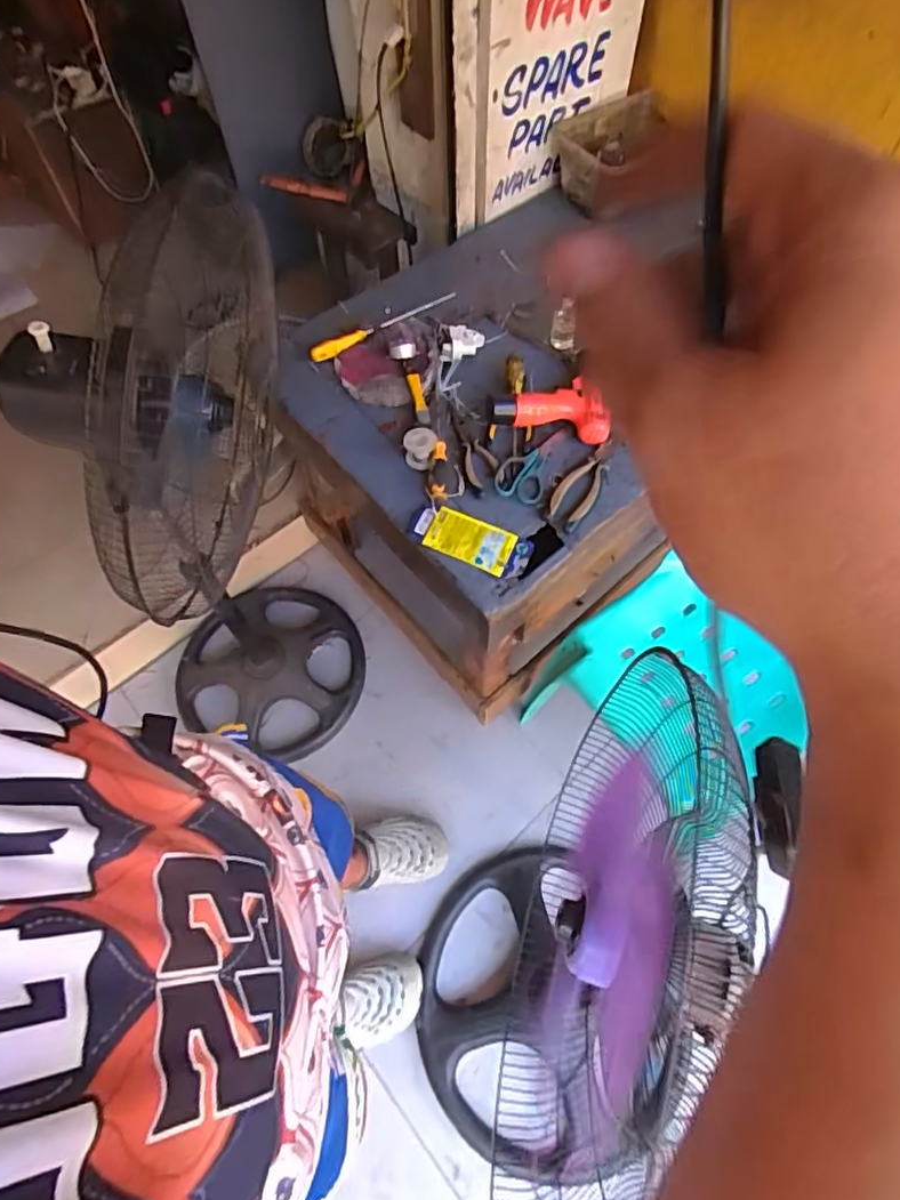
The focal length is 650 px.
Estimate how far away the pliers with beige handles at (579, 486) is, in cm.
100.1
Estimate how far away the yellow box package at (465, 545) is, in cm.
95.3
